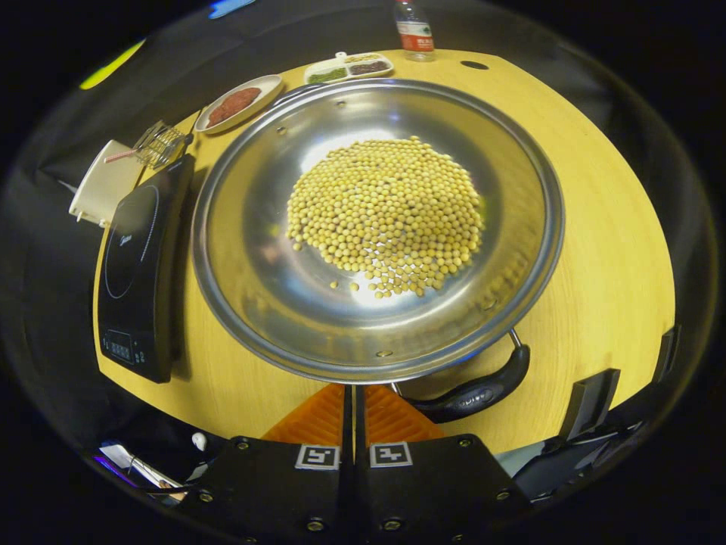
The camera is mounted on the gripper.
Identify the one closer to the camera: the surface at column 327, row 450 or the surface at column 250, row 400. The surface at column 327, row 450
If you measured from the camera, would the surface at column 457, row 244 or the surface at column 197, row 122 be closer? The surface at column 457, row 244
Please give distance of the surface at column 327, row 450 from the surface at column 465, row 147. 25.0 cm
